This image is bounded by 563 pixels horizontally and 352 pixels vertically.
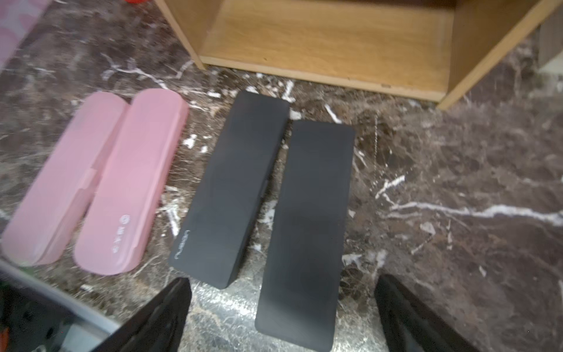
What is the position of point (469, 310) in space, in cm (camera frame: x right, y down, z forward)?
(16.8, 11.0, 17.4)

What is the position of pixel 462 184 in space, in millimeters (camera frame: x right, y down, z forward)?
(188, 7, 201)

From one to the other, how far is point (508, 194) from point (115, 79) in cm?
52.0

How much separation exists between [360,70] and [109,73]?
1.239ft

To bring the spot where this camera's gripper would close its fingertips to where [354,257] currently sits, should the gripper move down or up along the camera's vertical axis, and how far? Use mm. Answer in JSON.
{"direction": "down", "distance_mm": 24}

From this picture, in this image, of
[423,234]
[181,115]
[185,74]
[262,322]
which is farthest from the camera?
[185,74]

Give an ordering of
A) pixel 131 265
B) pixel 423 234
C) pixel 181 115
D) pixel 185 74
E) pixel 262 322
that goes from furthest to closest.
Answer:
pixel 185 74 > pixel 181 115 > pixel 131 265 > pixel 423 234 > pixel 262 322

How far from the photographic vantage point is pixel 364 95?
244mm

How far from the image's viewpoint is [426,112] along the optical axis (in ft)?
0.745

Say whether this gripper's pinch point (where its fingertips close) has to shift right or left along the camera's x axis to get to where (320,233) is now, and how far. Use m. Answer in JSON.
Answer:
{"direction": "right", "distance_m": 0.039}

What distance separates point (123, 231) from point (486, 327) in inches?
14.16

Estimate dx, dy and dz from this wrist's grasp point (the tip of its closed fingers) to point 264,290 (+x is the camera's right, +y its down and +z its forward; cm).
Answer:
(-1.3, 4.5, 8.3)

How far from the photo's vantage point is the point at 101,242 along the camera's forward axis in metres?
0.218

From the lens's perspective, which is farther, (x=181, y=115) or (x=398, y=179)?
(x=181, y=115)

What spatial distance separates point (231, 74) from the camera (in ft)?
0.921

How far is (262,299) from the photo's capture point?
17.7 centimetres

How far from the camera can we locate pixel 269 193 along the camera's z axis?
0.227 meters

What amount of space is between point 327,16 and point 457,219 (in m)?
0.266

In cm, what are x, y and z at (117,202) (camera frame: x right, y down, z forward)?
(-18.7, 2.8, 22.8)

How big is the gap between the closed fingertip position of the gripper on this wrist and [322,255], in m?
0.093

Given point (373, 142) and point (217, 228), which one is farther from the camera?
point (373, 142)

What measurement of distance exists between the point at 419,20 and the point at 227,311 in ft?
1.237

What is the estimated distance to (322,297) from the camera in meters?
0.170

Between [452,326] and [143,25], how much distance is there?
0.547 meters

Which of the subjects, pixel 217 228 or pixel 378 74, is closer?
pixel 217 228

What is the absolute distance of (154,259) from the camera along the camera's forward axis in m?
0.225

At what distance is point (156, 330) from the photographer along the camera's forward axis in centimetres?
7.5
